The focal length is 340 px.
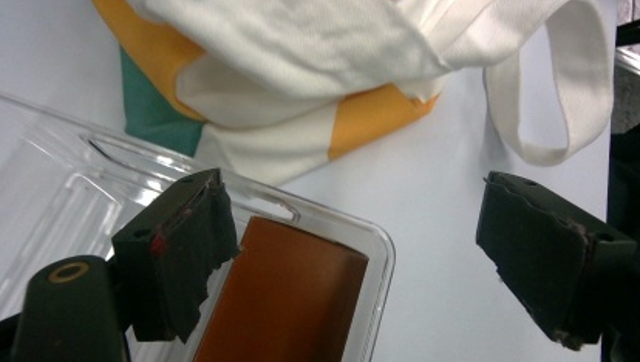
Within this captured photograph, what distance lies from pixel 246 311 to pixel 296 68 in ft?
0.293

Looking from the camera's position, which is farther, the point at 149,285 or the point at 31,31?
the point at 31,31

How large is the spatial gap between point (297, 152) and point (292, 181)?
0.024 meters

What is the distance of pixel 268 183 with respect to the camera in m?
0.187

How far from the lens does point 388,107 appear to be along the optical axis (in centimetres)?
19.1

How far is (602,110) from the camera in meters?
0.169

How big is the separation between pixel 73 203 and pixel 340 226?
14.3 cm

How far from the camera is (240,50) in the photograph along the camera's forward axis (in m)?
0.114

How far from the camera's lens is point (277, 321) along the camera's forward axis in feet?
0.383

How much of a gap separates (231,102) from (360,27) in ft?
0.231

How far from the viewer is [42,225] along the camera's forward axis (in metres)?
0.170

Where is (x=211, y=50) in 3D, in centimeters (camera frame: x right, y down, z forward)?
(-3.6, -4.3, 11.1)

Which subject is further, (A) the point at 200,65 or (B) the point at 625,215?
(B) the point at 625,215

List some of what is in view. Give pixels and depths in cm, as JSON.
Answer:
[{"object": "brown block", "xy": [288, 296], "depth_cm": 11.9}, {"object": "tray", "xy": [381, 242], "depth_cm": 19.4}]

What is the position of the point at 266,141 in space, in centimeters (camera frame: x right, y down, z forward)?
(-2.7, -2.0, 17.3)

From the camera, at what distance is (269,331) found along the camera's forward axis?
11.5 cm

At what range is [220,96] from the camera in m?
0.156

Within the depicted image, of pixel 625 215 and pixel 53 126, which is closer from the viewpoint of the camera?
pixel 53 126
